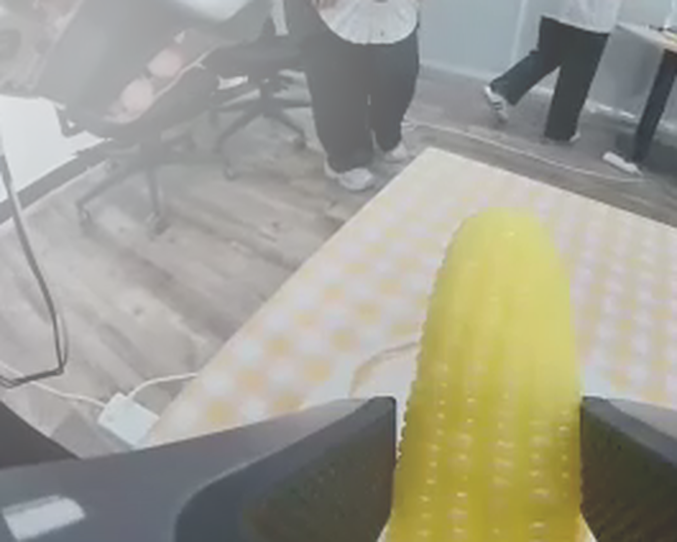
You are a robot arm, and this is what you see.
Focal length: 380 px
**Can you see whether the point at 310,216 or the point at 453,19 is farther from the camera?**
The point at 453,19.

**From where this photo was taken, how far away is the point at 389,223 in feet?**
About 0.8 ft.

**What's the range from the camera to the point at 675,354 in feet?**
About 0.5 ft.

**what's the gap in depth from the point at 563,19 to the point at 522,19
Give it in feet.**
About 2.5 ft.

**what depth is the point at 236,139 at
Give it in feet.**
About 6.4 ft.

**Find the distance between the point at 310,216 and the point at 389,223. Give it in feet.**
About 4.2 ft.

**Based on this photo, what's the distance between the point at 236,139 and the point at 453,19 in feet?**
About 6.3 ft.

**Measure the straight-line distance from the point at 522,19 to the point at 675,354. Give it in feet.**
About 9.7 ft.

